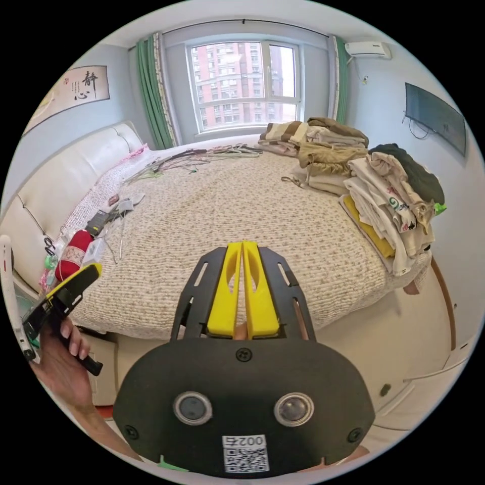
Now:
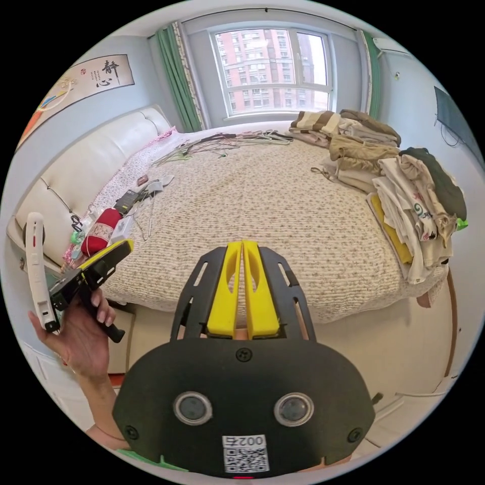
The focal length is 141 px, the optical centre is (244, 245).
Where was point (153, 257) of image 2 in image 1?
[125, 282]
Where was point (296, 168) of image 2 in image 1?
[267, 179]
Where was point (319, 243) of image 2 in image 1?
[297, 251]
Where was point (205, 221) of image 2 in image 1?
[177, 239]
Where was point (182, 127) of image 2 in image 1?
[153, 144]
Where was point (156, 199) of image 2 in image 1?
[126, 219]
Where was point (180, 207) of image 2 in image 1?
[151, 226]
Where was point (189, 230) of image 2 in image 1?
[161, 249]
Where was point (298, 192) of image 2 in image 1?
[270, 201]
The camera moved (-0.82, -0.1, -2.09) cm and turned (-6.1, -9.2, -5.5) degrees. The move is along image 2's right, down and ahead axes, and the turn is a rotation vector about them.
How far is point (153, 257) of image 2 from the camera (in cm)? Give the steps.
Same point in image 1: (125, 282)
Lens distortion: too large to triangulate
Depth by eye ≈ 41.6 cm
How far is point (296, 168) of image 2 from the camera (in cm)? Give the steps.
Same point in image 1: (267, 179)
Lens distortion: too large to triangulate
Depth by eye ≈ 60.8 cm
